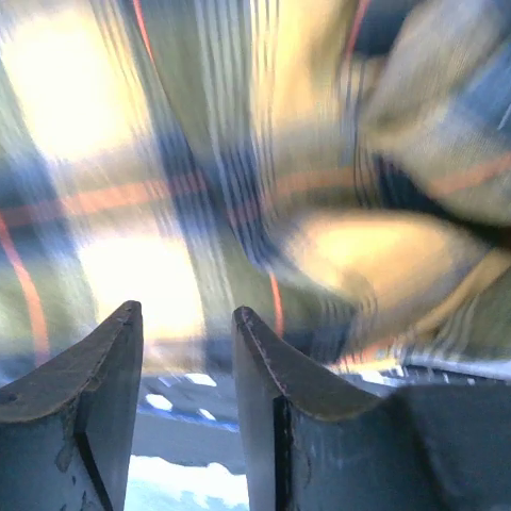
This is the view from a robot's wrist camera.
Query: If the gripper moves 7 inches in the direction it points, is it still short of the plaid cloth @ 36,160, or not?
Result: nope
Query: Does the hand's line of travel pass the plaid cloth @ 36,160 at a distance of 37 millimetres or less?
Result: nope
